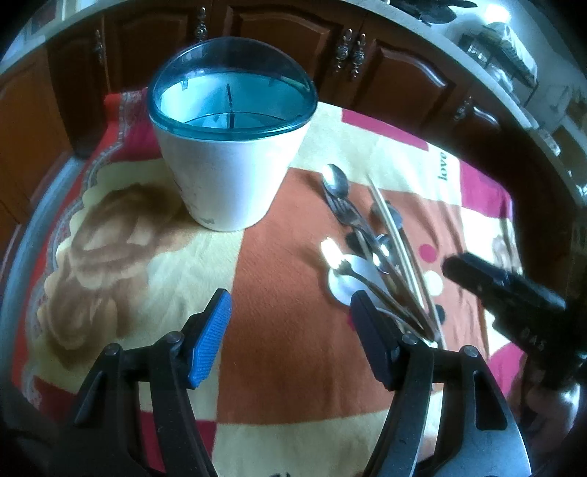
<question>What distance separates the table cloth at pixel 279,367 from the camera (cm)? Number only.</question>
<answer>15.5</answer>
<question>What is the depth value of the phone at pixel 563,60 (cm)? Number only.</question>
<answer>not found</answer>
